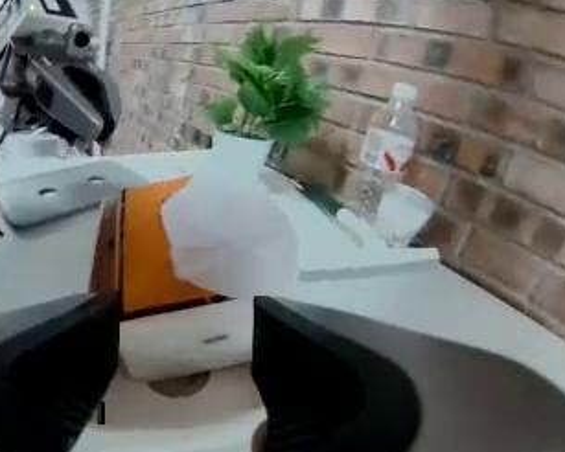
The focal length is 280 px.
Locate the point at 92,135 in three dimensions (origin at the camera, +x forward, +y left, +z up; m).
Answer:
(0.187, 0.157, 0.073)

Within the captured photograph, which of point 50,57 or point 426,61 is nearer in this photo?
point 50,57

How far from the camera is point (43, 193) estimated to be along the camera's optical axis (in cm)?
27.1

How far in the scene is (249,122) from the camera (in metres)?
0.425

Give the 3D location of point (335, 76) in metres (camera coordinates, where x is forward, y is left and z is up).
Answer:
(0.461, -0.107, 0.258)

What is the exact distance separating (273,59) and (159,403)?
469mm

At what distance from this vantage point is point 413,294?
34.4 centimetres

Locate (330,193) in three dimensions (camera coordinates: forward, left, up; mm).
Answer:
(515, -87, 56)

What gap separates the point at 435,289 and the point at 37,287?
17.13 inches

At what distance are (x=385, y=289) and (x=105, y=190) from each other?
37.7 centimetres

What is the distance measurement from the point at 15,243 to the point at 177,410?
0.756 ft

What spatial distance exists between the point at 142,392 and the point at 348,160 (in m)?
0.438

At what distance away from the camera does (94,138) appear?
189mm

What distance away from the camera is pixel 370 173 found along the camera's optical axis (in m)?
0.398

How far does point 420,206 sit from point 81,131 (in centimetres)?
39.9

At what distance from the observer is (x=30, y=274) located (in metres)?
0.187

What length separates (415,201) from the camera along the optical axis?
14.83 inches

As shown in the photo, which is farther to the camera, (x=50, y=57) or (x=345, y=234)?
(x=345, y=234)

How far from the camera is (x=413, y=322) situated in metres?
0.304

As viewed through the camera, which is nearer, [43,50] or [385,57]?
[43,50]

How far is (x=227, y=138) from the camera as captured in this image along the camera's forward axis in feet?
1.314
